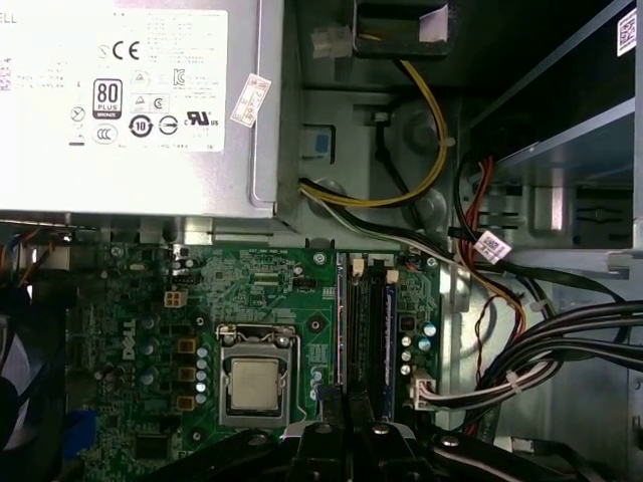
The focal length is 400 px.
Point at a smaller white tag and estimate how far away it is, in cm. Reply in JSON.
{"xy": [489, 245], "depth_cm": 18.0}
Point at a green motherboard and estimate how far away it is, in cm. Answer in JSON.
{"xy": [204, 343], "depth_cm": 25.7}
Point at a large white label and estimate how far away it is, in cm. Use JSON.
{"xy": [98, 75], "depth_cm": 11.7}
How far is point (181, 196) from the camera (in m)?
0.12
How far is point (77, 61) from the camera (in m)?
0.12
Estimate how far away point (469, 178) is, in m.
0.26
